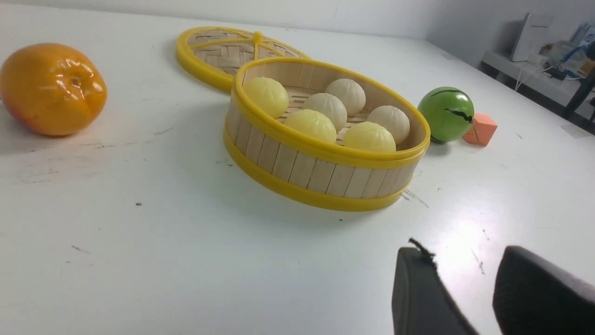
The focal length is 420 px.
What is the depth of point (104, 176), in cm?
35.5
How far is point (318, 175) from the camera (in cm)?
38.7
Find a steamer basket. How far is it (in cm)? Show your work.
Position in the image: (331, 176)
Endpoints: (229, 103), (415, 167)
Apparent size = sqrt((415 - 229)^2 + (167 - 103)^2) = 197 px
Real size: about 19.8 cm
Depth = focal length * real size / apparent size = 420 * 19.8 / 197 = 42.2 cm
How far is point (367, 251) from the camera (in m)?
0.37
